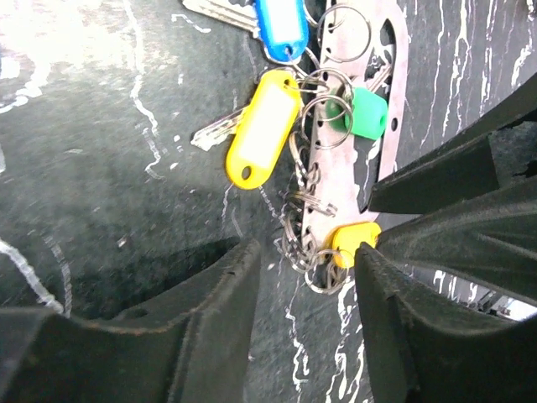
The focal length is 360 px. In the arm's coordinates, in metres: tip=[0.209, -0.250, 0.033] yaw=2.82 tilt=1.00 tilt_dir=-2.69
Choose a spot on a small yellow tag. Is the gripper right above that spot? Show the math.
Small yellow tag: pixel (264, 126)
Spot straight below the gripper: (272, 237)
Offset right in the image ≈ -0.008 m
Offset up in the image ≈ 0.049 m
Image right, in the arm's axes = (cos(yaw), sin(yaw)) = (cos(2.82), sin(2.82)) = (-0.949, 0.316)
Image up, in the arm's axes = (-sin(yaw), cos(yaw)) = (-0.316, -0.949)
Move = offset right × image right + offset up × image up = -0.008 × (-0.949, 0.316) + 0.049 × (-0.316, -0.949) = (-0.008, -0.049) m
Goal = tip + move = (0.209, -0.250) + (-0.008, -0.049) = (0.201, -0.299) m
Length of the move = √((-0.008)² + (-0.049)²) = 0.050 m
Lined up (within 0.02 m)? 0.050 ≥ 0.02, so no
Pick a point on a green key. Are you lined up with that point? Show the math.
Green key: pixel (368, 102)
Spot straight below the gripper: (272, 237)
Offset right in the image ≈ 0.057 m
Offset up in the image ≈ 0.059 m
Image right, in the arm's axes = (cos(yaw), sin(yaw)) = (cos(2.82), sin(2.82)) = (-0.949, 0.316)
Image up, in the arm's axes = (-sin(yaw), cos(yaw)) = (-0.316, -0.949)
Move = offset right × image right + offset up × image up = 0.057 × (-0.949, 0.316) + 0.059 × (-0.316, -0.949) = (-0.073, -0.038) m
Goal = tip + move = (0.209, -0.250) + (-0.073, -0.038) = (0.136, -0.288) m
Length of the move = √((-0.073)² + (-0.038)²) = 0.082 m
Lined up (within 0.02 m)? 0.082 ≥ 0.02, so no
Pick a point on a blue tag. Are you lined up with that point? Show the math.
Blue tag: pixel (287, 31)
Spot straight below the gripper: (272, 237)
Offset right in the image ≈ 0.003 m
Offset up in the image ≈ 0.084 m
Image right, in the arm's axes = (cos(yaw), sin(yaw)) = (cos(2.82), sin(2.82)) = (-0.949, 0.316)
Image up, in the arm's axes = (-sin(yaw), cos(yaw)) = (-0.316, -0.949)
Move = offset right × image right + offset up × image up = 0.003 × (-0.949, 0.316) + 0.084 × (-0.316, -0.949) = (-0.029, -0.079) m
Goal = tip + move = (0.209, -0.250) + (-0.029, -0.079) = (0.180, -0.329) m
Length of the move = √((-0.029)² + (-0.079)²) = 0.084 m
Lined up (within 0.02 m)? 0.084 ≥ 0.02, so no
